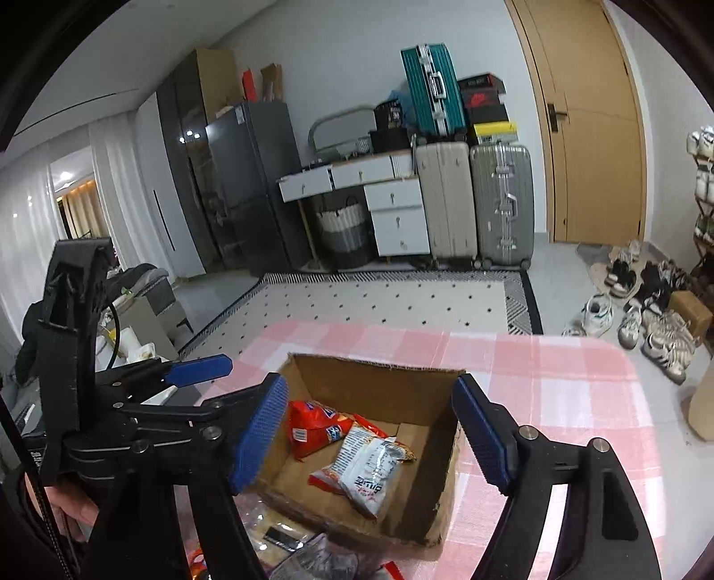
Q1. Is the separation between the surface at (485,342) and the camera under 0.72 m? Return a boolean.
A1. True

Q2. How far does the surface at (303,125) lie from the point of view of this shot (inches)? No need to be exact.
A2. 82 in.

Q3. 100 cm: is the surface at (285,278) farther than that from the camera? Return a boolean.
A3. True

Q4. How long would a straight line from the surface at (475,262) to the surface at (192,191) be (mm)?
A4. Estimated: 2989 mm.

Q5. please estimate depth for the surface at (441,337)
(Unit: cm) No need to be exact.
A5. I'd say 47 cm.

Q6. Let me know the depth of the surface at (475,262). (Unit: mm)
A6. I'd say 1799 mm.

